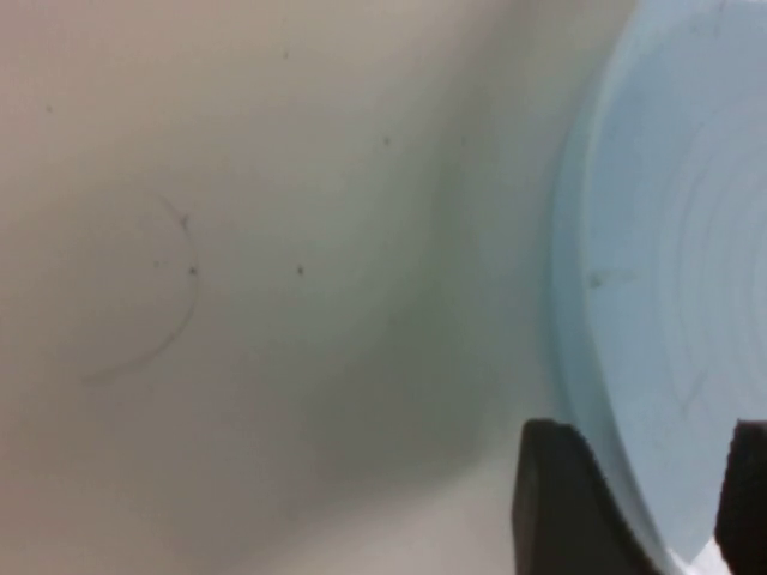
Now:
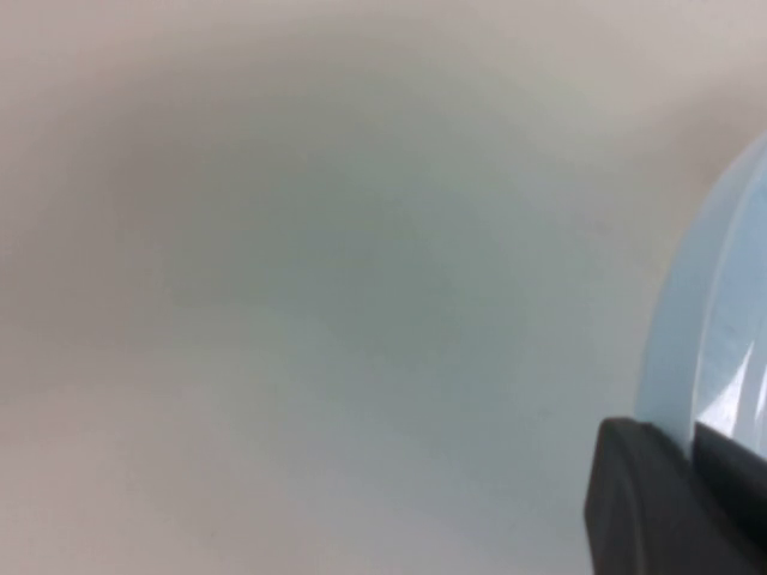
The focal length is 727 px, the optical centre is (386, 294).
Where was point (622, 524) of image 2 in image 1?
on the gripper
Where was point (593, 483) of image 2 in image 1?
on the gripper
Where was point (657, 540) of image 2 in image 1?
on the gripper
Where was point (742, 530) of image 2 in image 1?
on the gripper
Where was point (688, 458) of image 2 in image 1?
on the gripper
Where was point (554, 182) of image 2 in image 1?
out of view
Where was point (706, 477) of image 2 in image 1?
on the gripper
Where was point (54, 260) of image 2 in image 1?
out of view
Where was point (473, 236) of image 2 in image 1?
out of view
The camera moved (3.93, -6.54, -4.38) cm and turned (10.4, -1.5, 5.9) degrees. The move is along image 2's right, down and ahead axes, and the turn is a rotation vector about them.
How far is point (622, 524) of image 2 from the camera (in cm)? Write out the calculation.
In image 1: it moves with the camera, so can't triangulate
Depth ≈ 10.0 cm
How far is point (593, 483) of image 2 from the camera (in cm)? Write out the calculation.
In image 1: it moves with the camera, so can't triangulate
Depth ≈ 11.8 cm
